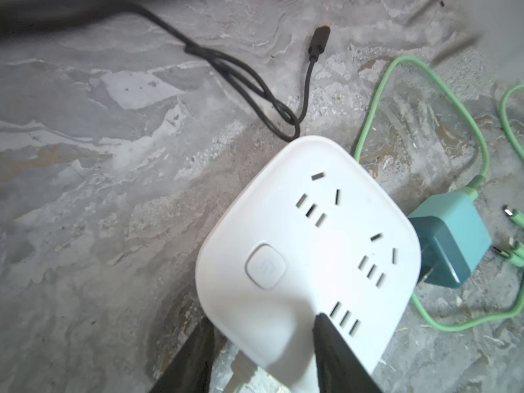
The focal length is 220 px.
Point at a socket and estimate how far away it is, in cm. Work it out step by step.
Position in the image: (311, 247)
Endpoints: (243, 351), (387, 195)
Size in the image = sqrt((387 - 243)**2 + (351 - 195)**2) = 212 px
True size ~ 9.6 cm
Distance from the camera = focal length * true size / size in the image = 220 * 9.6 / 212 = 10.0 cm
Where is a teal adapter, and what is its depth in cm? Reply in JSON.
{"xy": [455, 239], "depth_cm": 13.1}
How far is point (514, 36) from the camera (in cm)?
21.8
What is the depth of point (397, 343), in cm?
14.4
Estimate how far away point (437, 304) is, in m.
0.157
